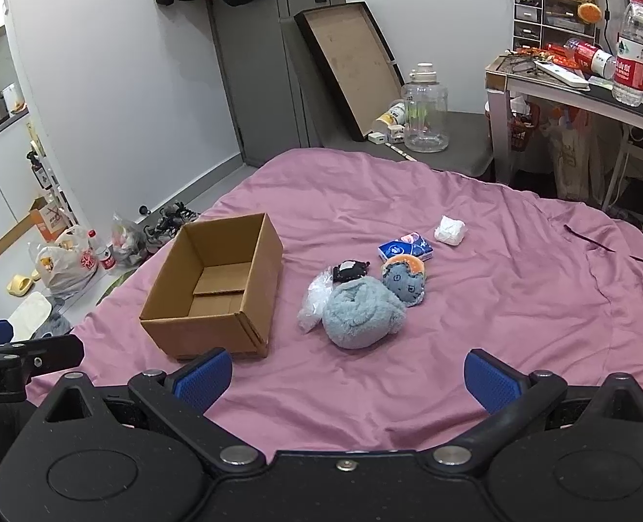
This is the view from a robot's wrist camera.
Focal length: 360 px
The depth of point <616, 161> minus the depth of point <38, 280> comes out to -76.4 centimeters.
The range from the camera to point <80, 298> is 135.8 centimeters.
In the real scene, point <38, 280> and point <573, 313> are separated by 215.4 centimeters, point to point.
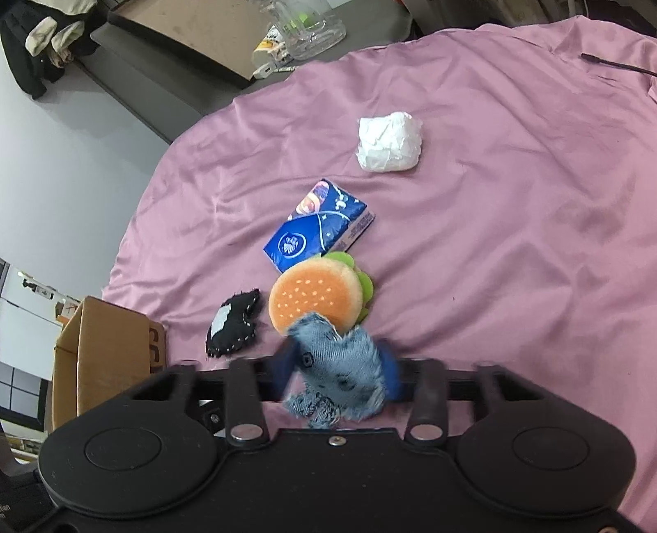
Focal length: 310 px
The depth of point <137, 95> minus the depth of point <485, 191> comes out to 88.4 centimeters.
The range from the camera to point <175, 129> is 127.9 centimeters.
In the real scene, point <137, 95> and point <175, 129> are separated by 29.0 centimeters, point to point.
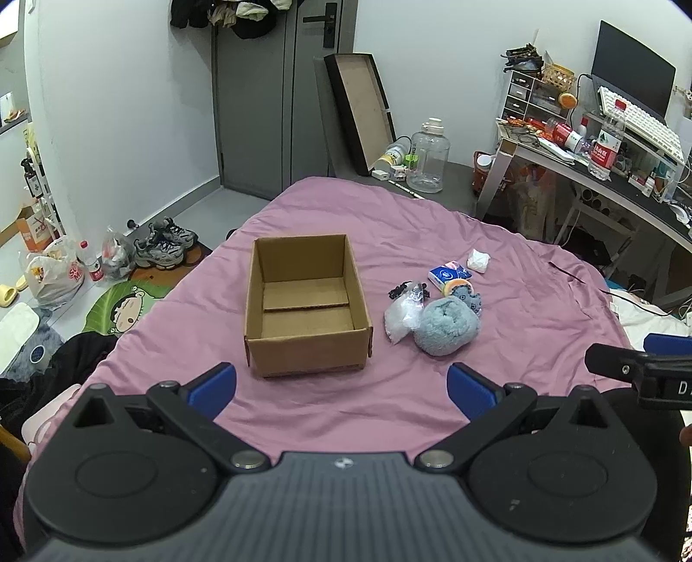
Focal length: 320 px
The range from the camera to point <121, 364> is 40.8 centimeters.
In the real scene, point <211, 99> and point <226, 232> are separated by 76.8 centimeters, point to point.
